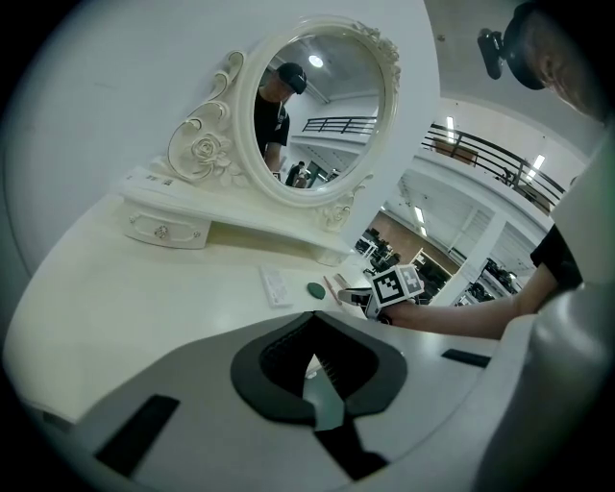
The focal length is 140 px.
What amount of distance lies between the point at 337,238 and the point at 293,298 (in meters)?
0.424

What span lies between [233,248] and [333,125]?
223.40 inches

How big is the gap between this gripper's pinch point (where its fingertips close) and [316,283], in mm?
301

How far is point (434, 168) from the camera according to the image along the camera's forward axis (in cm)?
190.3

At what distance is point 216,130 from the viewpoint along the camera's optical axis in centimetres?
24.1

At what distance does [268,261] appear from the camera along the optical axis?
1.275ft

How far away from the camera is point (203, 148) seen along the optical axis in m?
0.241

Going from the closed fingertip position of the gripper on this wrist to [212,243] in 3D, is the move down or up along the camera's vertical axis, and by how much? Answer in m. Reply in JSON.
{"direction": "up", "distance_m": 0.055}

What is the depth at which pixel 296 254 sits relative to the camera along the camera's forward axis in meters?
0.521

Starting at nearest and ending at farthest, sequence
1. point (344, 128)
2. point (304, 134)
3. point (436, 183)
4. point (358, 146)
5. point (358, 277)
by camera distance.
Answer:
point (358, 277) → point (436, 183) → point (358, 146) → point (344, 128) → point (304, 134)

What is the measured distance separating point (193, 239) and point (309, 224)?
1.325ft

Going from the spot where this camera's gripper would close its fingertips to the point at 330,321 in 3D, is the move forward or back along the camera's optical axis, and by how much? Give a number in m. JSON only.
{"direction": "back", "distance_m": 0.023}

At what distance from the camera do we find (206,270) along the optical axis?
0.803 feet

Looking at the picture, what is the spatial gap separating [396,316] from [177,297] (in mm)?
392

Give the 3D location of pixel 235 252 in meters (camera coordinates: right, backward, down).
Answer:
(-0.184, -0.343, 0.020)

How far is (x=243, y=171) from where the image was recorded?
1.100 ft

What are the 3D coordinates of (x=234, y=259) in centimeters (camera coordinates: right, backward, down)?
(-17.4, -31.8, 3.7)

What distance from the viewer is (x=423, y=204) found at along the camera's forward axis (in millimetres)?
3383

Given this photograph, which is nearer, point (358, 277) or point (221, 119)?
point (221, 119)

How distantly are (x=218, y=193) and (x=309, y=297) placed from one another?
1.175ft

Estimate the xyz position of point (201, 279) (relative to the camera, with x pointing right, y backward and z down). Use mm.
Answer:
(-194, -223, 63)

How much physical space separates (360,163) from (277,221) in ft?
1.359

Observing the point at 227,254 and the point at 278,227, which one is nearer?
the point at 227,254

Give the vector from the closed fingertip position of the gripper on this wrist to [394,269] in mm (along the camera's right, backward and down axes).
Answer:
(157, -145, -5)

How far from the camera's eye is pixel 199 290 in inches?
8.05

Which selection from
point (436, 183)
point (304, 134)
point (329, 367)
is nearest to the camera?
point (329, 367)

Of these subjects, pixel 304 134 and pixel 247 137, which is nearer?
pixel 247 137
